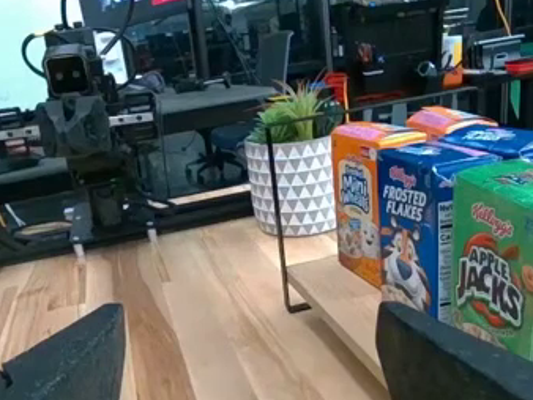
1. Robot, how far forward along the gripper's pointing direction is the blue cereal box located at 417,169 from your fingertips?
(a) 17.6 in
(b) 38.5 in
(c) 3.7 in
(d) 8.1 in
d
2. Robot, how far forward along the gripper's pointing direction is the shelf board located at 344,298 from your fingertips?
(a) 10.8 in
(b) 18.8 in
a
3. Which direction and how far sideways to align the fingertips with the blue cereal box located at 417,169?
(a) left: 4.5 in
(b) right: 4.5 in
b
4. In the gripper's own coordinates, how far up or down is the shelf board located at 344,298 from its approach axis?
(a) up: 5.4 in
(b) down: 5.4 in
b
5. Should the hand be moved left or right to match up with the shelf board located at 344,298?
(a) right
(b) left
a
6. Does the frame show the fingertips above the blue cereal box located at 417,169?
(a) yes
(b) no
b
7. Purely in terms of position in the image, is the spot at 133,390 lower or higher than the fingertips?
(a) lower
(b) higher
a
